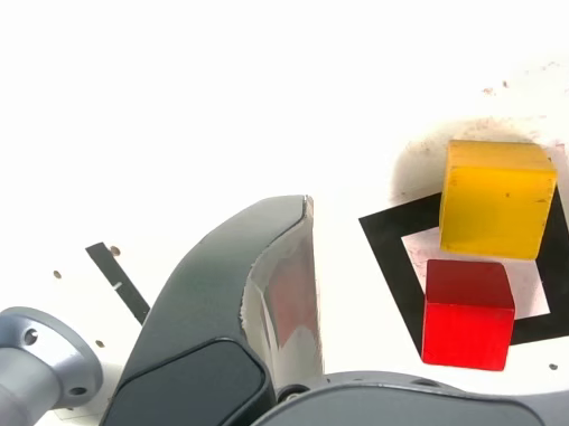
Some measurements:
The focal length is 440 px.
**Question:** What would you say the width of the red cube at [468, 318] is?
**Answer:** 0.040 metres

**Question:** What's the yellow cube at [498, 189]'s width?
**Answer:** 0.042 metres

